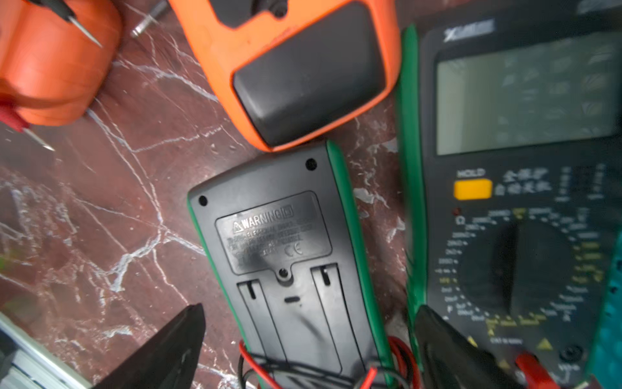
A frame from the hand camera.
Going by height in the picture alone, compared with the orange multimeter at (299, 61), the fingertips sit lower.
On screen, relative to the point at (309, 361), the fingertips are higher.
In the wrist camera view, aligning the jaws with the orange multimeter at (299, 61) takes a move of 3 mm to the left and 92 mm up.
